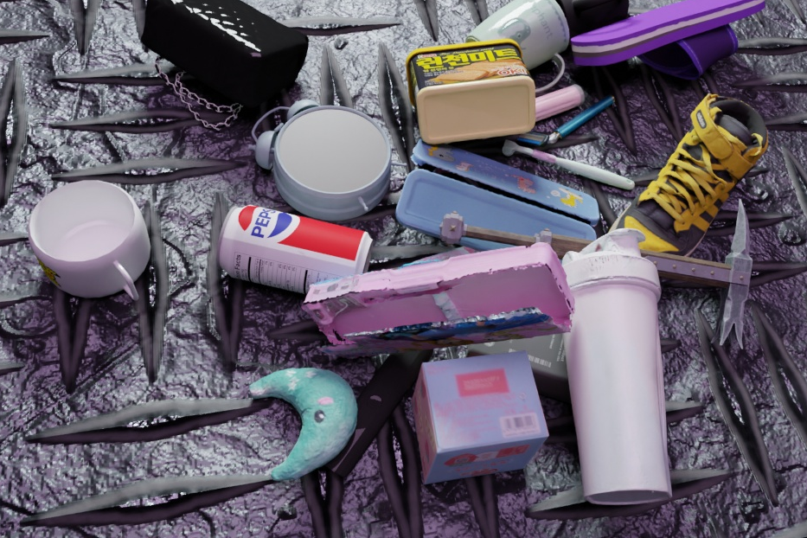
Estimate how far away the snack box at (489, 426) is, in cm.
67.5
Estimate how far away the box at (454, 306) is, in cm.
66.2
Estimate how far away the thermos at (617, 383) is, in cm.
67.3
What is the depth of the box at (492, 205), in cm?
82.1
